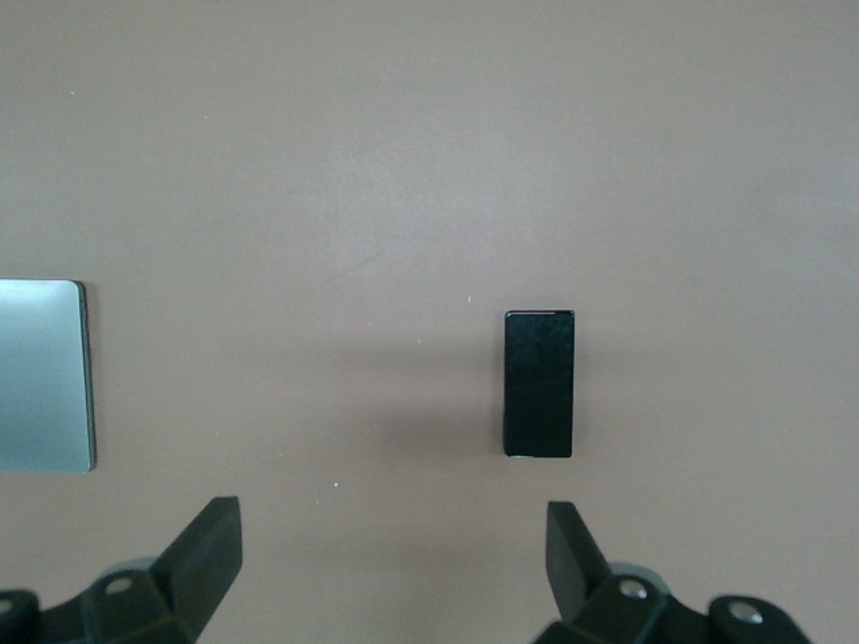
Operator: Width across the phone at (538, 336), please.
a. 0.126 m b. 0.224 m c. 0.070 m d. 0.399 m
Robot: c.
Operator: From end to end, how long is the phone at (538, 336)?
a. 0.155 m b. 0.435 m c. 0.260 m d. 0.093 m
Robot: a.
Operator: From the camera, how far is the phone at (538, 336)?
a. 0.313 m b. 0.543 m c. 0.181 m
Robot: b.
